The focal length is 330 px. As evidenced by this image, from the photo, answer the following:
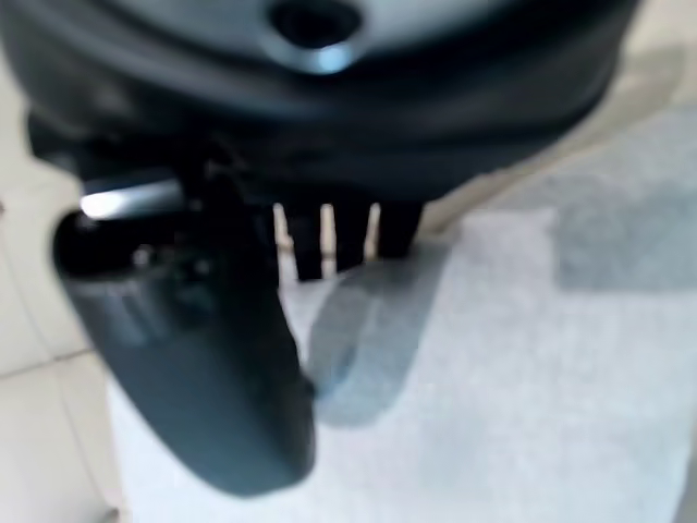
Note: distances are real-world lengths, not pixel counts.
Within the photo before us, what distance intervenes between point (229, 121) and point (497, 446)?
14.6cm

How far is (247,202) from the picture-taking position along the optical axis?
0.079 metres

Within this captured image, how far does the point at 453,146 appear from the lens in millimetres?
70

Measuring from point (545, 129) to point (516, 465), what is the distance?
0.128 meters

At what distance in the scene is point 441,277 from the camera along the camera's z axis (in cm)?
10.3

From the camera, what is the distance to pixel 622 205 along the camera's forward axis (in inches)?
3.90

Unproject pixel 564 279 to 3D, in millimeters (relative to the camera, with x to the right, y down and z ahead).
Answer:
(70, 2, 105)

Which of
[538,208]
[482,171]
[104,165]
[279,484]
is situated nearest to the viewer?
[104,165]

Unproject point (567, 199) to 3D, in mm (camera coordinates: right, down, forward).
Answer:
(67, -22, 99)

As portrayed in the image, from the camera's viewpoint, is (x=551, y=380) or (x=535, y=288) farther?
(x=551, y=380)

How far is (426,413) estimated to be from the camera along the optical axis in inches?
5.22

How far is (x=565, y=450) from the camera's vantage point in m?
0.127

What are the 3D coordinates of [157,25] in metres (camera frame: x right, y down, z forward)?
(-0.028, -0.037, 0.048)

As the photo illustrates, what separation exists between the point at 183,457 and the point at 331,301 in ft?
0.194

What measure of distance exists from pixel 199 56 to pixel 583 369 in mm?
158

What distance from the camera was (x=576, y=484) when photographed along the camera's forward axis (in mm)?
122

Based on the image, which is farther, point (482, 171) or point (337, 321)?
point (337, 321)

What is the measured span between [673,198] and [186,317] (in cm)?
14.2

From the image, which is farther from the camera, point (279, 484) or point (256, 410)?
point (279, 484)

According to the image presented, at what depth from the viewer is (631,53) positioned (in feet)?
0.440

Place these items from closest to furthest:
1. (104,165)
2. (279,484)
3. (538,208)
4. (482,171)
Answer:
(104,165) < (482,171) < (538,208) < (279,484)

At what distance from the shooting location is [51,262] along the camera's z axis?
64 mm

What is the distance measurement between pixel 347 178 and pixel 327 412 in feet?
0.329
